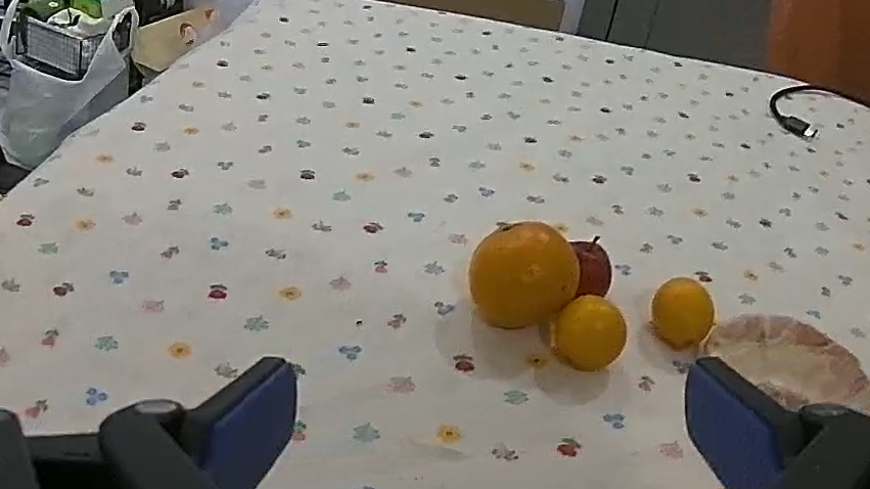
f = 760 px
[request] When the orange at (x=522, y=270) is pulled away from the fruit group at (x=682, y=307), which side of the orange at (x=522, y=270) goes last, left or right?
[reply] right
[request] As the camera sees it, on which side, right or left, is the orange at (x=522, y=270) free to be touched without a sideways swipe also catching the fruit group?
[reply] left
